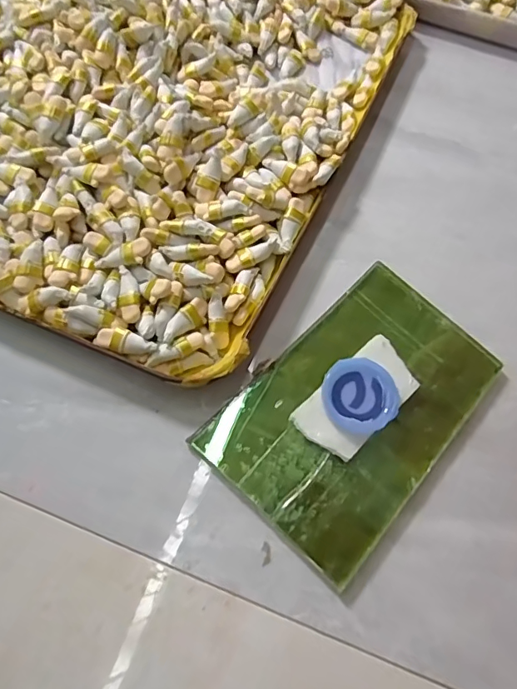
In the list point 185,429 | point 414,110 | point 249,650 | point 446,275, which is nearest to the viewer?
point 249,650

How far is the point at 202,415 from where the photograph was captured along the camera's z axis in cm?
17.9

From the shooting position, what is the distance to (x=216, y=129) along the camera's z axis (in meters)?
0.210

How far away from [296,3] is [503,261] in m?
0.177

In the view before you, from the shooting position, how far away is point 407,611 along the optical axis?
0.507ft

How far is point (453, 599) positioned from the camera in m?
0.155

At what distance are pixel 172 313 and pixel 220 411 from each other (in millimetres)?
40

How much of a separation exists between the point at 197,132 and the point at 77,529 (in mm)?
161

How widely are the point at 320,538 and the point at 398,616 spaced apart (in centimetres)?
3.3

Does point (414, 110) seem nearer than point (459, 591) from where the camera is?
No

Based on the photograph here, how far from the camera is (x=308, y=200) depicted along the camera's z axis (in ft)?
0.689

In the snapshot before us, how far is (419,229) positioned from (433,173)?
0.114ft

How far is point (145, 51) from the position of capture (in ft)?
0.753

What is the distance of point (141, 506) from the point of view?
16.9 cm

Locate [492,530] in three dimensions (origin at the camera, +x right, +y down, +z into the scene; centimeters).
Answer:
(7.9, 6.2, 16.3)

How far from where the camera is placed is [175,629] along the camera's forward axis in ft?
0.502

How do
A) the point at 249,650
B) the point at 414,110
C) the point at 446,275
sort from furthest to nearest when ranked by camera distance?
the point at 414,110 → the point at 446,275 → the point at 249,650

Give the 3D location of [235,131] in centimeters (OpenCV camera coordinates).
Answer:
(-1.0, -9.4, 21.3)

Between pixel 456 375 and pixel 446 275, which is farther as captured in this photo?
pixel 446 275

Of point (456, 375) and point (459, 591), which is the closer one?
point (459, 591)

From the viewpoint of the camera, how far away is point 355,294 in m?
0.194

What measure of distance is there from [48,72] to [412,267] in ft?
0.604

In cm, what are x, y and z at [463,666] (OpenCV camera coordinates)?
(6.2, 9.8, 14.9)
